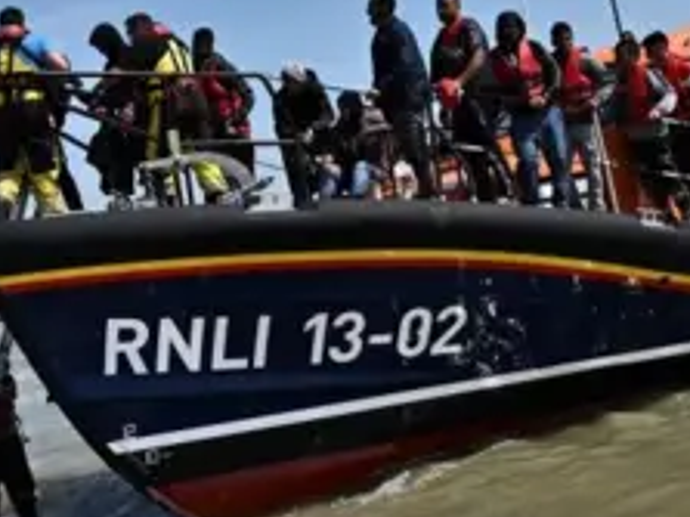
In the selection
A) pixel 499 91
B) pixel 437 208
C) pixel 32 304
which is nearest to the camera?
pixel 32 304

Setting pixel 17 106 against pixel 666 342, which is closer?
pixel 17 106

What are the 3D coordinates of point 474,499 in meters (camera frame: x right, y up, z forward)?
(0.72, -1.36, 8.04)

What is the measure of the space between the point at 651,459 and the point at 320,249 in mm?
2332

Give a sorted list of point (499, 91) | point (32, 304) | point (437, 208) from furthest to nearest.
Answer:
point (499, 91), point (437, 208), point (32, 304)

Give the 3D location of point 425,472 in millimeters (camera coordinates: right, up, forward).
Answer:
(494, -1336, 8929)

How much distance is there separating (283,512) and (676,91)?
5.08m

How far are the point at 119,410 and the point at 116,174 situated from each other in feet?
7.08

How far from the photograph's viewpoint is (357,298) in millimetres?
8342

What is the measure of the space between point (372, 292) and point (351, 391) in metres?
0.62

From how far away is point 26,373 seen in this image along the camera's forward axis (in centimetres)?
2276

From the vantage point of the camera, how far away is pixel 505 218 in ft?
29.7

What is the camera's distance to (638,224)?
994 centimetres

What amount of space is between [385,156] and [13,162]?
3051mm

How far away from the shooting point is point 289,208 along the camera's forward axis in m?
8.08

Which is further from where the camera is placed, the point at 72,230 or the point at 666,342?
the point at 666,342

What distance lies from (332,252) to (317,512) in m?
1.57

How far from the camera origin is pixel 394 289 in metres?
8.52

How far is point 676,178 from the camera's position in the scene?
1098cm

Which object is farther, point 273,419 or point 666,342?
point 666,342

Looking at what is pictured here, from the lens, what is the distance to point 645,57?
11307 mm

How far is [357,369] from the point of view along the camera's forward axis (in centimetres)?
849

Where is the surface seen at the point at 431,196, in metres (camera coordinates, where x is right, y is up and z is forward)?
(0.55, 0.40, 9.22)
